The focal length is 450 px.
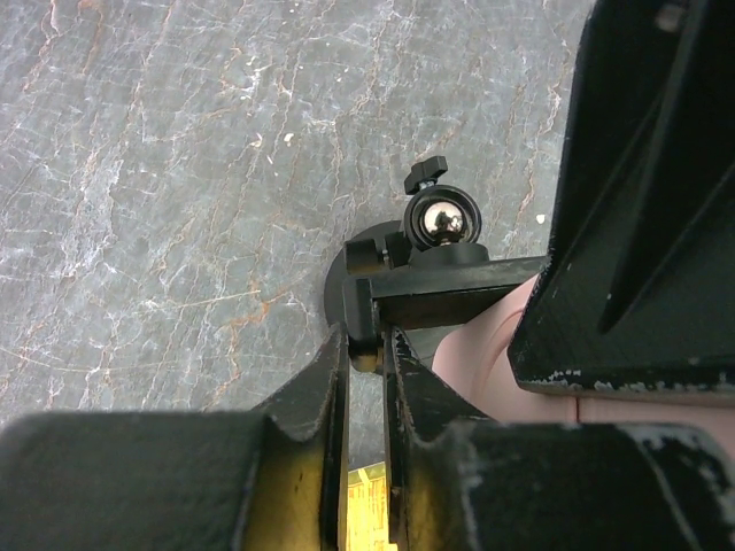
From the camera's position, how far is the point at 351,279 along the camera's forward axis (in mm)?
136

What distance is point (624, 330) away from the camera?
0.222 feet

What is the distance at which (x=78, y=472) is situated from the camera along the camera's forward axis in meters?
0.032

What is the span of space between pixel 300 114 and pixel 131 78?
14.2cm

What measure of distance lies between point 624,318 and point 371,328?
0.074m

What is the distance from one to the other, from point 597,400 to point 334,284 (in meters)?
0.249

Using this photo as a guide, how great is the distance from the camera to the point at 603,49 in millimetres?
70

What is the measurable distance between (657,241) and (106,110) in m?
0.407

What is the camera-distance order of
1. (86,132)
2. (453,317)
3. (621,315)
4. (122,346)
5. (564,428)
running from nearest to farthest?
(564,428) < (621,315) < (453,317) < (122,346) < (86,132)

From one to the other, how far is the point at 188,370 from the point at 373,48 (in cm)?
29.0

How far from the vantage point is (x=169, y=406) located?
308 millimetres

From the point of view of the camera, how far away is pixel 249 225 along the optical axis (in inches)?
13.23

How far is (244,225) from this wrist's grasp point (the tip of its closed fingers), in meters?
0.217

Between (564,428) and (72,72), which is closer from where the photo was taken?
(564,428)

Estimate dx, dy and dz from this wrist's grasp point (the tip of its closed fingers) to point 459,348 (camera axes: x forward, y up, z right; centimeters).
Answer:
(0.7, -0.6, 3.1)

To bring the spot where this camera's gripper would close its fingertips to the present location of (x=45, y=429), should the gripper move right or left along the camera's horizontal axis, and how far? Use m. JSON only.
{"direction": "left", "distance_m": 0.024}

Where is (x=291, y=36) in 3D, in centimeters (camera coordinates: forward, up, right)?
(37.1, 20.0, -6.9)

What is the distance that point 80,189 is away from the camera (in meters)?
0.340

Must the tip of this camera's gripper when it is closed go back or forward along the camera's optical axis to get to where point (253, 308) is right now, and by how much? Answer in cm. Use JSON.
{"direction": "forward", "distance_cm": 17.4}

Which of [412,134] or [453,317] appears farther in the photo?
[412,134]

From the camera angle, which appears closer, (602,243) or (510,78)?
(602,243)

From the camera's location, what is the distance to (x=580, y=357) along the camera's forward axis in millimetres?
78

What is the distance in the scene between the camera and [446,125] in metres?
0.355

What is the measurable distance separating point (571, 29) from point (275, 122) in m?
0.260

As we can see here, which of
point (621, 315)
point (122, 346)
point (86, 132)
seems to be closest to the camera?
point (621, 315)

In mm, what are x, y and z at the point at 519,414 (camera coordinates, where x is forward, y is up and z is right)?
(112, -34, 36)

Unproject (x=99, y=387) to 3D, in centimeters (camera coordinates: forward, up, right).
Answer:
(31.0, -7.7, -19.1)
